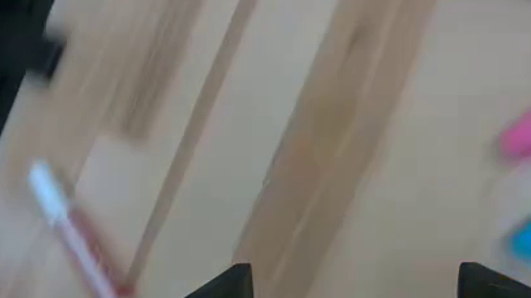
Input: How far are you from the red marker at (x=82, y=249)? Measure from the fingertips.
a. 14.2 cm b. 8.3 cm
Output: a
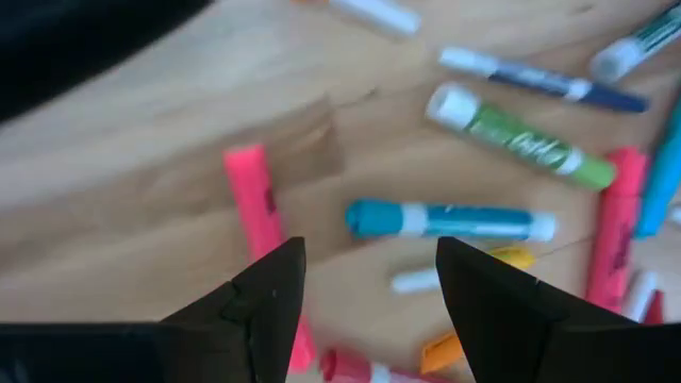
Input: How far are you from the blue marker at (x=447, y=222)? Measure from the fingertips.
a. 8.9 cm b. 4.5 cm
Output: a
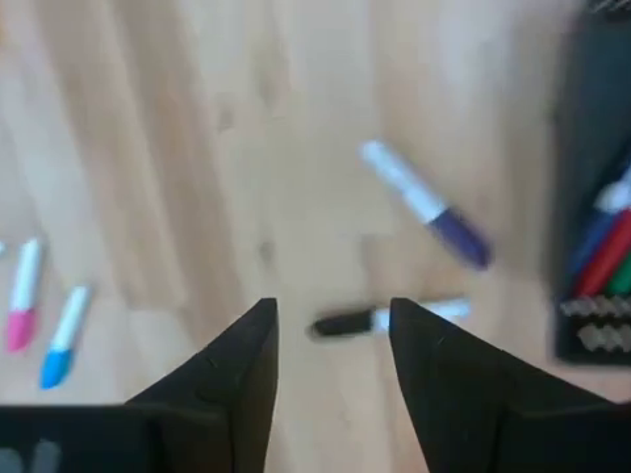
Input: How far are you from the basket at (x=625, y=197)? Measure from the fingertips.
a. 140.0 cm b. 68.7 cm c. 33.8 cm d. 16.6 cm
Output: d
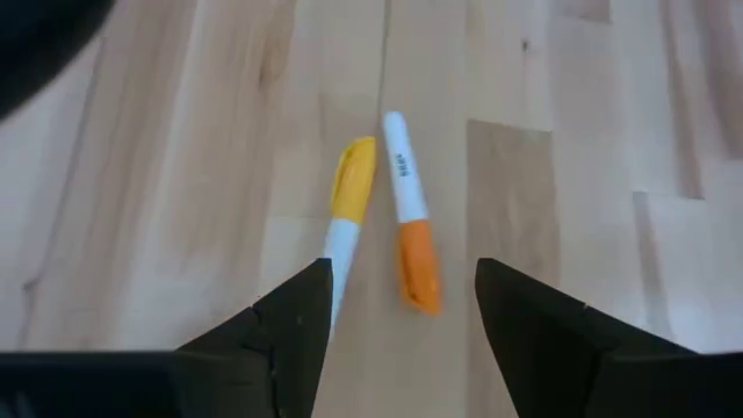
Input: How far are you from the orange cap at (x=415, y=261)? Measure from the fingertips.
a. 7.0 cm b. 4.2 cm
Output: b
